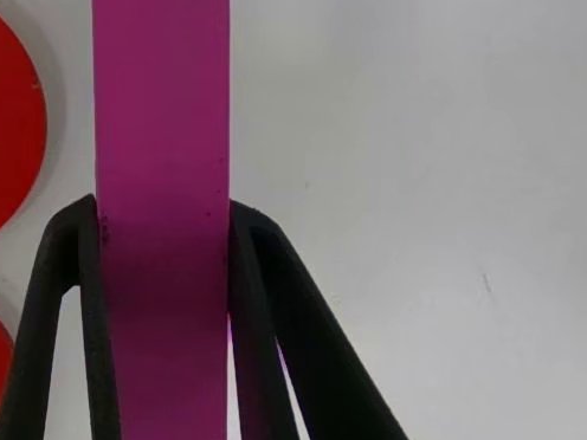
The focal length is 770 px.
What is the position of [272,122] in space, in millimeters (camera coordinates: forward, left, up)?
(210, 6, 26)

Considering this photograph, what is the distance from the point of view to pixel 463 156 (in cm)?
22.5

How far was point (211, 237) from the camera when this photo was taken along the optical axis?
12.3cm

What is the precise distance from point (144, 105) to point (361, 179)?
109 millimetres

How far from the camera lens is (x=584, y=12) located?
0.227 meters

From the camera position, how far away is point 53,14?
0.191m

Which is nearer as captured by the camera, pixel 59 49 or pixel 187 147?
pixel 187 147

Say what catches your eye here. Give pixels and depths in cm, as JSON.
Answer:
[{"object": "pink strip", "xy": [161, 194], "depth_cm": 12.0}]

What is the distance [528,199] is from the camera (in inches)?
9.10

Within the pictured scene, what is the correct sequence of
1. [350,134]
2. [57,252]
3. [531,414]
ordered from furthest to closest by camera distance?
[531,414]
[350,134]
[57,252]

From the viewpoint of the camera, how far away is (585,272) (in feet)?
0.783

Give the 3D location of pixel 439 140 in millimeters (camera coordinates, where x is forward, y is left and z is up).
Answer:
(222, -38, 21)

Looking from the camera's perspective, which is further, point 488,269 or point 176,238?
point 488,269

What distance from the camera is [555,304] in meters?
0.238

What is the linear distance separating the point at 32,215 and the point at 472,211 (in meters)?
0.121

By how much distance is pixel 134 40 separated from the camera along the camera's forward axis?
116 mm

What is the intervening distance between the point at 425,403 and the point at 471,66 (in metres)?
0.095

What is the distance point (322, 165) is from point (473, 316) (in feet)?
0.205
